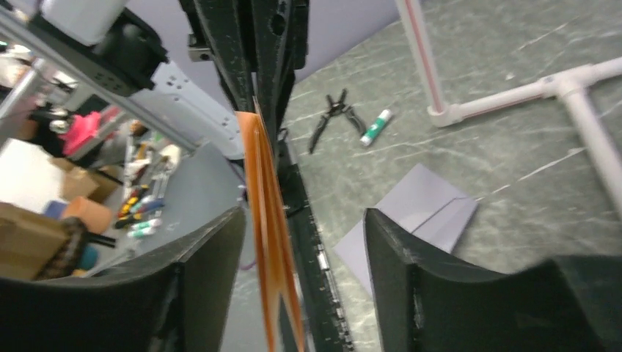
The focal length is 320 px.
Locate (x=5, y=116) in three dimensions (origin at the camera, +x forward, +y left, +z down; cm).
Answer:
(73.0, 72.1, -13.5)

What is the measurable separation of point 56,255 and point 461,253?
153.4cm

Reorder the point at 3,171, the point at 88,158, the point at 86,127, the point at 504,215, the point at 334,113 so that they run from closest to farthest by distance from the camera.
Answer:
the point at 504,215
the point at 334,113
the point at 86,127
the point at 88,158
the point at 3,171

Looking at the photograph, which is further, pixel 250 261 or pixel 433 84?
pixel 250 261

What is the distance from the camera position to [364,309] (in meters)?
0.498

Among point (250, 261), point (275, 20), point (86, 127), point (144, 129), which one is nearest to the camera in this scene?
point (275, 20)

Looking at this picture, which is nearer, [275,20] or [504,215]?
[275,20]

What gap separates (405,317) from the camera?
0.275 ft

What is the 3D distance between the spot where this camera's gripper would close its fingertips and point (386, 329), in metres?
0.061

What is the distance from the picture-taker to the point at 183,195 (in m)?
0.846

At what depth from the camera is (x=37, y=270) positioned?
126.6 centimetres

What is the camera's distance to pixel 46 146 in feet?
4.216

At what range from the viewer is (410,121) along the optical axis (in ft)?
2.041

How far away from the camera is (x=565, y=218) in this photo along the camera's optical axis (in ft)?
1.408

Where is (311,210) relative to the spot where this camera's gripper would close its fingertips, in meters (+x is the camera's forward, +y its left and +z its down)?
(0.485, 0.005, 0.052)

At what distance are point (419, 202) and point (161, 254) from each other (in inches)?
19.52

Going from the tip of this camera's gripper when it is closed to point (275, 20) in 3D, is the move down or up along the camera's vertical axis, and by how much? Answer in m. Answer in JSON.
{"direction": "up", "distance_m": 0.098}

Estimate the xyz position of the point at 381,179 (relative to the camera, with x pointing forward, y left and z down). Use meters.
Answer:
(0.593, -0.120, 0.009)

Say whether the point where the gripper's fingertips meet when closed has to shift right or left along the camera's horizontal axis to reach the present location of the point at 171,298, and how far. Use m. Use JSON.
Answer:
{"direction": "left", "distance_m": 0.030}

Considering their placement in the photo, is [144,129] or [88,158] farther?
[88,158]

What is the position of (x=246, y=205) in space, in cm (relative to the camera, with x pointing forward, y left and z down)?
(71.9, 16.0, 7.0)

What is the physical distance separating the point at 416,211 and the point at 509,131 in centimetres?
20.1

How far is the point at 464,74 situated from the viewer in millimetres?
614

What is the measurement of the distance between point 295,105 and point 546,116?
52.5cm

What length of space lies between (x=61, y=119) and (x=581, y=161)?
1671 millimetres

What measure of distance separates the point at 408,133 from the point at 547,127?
219 mm

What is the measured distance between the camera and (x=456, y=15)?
69.6cm
